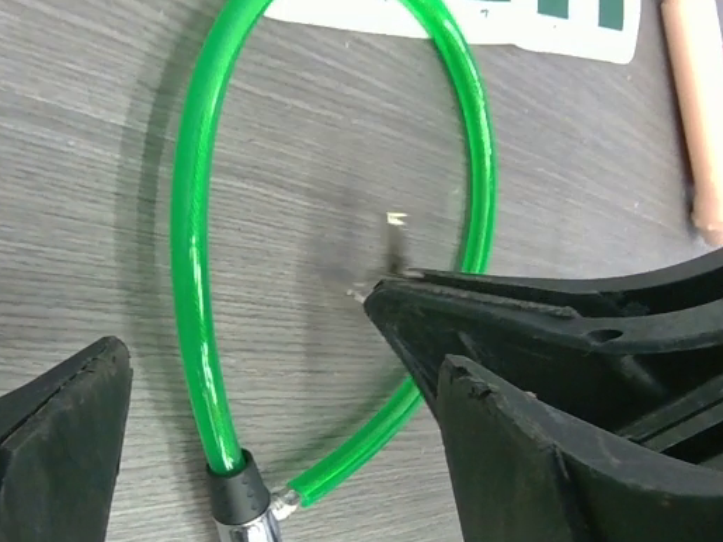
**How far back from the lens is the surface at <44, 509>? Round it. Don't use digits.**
nine centimetres

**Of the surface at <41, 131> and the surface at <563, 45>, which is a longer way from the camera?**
the surface at <563, 45>

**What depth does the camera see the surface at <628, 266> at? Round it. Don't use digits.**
forty-seven centimetres

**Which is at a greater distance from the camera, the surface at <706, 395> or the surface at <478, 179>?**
the surface at <478, 179>

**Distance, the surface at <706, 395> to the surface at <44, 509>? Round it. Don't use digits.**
sixteen centimetres

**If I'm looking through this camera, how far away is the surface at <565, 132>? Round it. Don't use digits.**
thirty-nine centimetres

